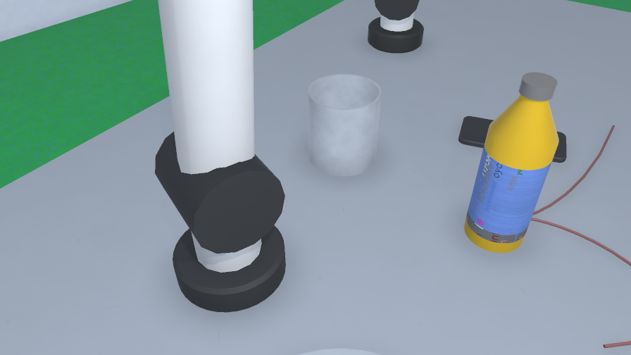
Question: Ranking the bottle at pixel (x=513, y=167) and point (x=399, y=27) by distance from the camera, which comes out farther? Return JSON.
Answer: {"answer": "point (x=399, y=27)"}

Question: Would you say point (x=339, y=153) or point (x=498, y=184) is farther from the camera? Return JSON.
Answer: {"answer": "point (x=339, y=153)"}

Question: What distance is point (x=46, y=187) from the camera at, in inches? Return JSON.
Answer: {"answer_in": 25.2}

